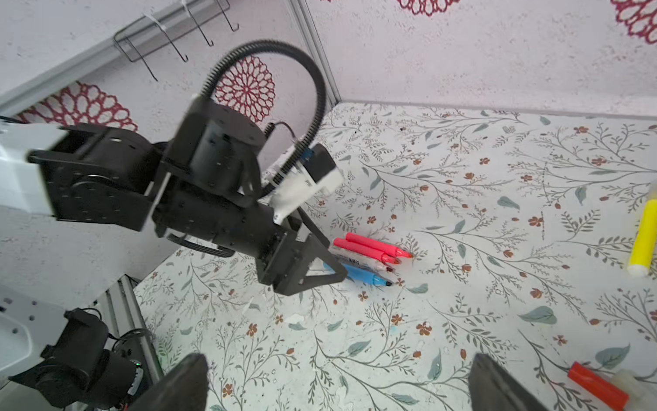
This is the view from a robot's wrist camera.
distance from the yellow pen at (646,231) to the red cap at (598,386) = 17.4 cm
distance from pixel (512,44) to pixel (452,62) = 12.2 cm
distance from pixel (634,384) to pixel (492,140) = 36.9 cm
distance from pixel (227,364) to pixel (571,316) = 43.2 cm
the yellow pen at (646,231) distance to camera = 30.1 cm
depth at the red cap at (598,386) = 24.0 cm
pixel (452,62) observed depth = 61.4 cm
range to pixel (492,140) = 51.0 cm
